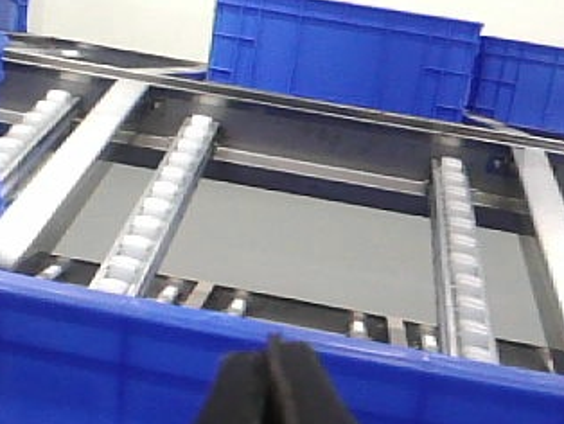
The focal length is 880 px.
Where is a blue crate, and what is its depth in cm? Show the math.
Location: (279, 42)
Endpoints: (215, 33), (470, 73)
Span in the image = √((470 − 215)² + (73 − 33)²) = 258 px
Real span ≈ 41.2 cm
Depth = focal length × real span / span in the image = 880 × 41.2 / 258 = 140.5 cm
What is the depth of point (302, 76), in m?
1.424
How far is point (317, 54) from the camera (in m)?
1.416
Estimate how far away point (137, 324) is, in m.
0.406
